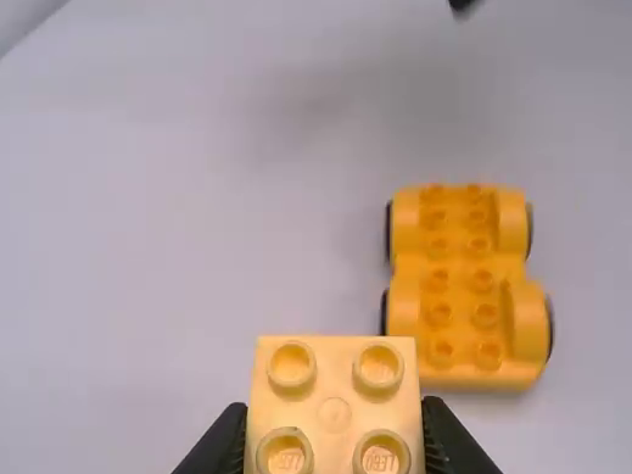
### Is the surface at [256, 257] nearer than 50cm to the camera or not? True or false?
True

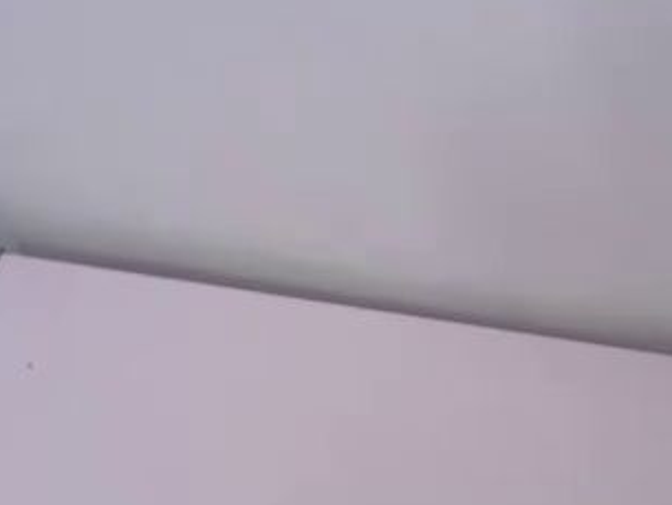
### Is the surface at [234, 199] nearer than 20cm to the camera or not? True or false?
False

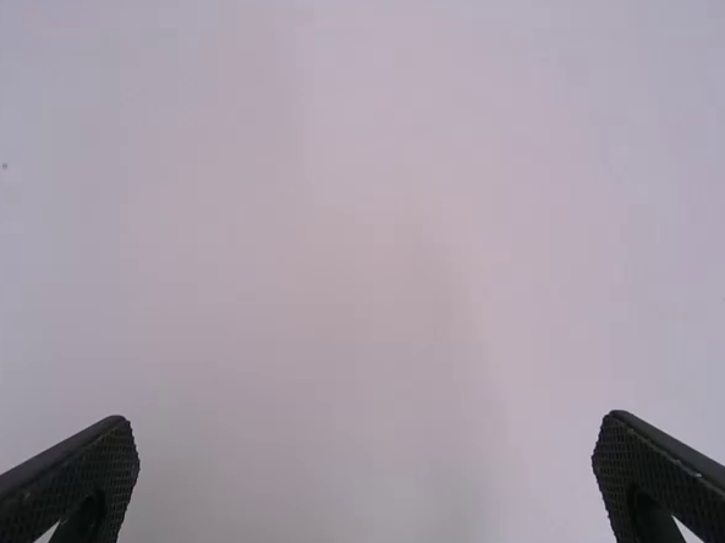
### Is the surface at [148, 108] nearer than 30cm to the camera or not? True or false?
True

